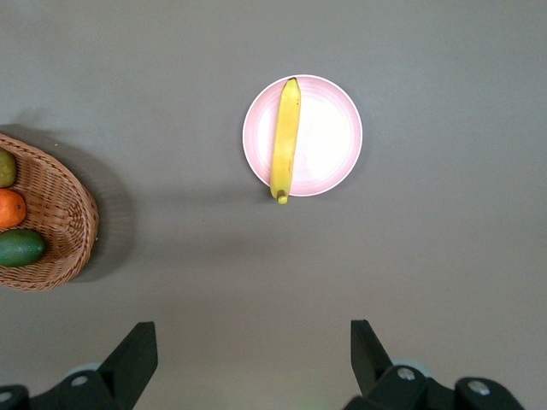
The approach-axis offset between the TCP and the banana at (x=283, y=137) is 38.2 cm.
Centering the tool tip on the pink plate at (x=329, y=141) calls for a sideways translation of 10.6 cm right.
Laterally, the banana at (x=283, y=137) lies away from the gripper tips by 2.7 cm right.
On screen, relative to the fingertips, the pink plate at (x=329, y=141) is higher.
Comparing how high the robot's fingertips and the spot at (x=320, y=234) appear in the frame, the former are lower.
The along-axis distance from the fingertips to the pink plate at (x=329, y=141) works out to 41.2 cm.
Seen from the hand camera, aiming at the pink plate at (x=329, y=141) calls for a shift up.
